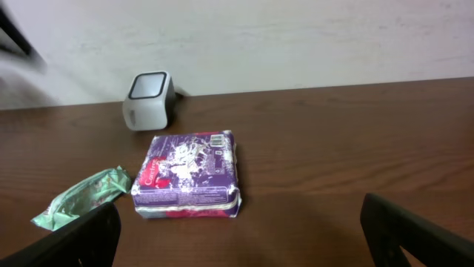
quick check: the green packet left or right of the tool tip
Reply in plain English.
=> It's left for the green packet.
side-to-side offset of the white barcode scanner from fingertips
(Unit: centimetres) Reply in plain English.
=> Close to 16.7 centimetres left.
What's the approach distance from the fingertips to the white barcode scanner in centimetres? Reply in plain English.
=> 37.9 centimetres forward.
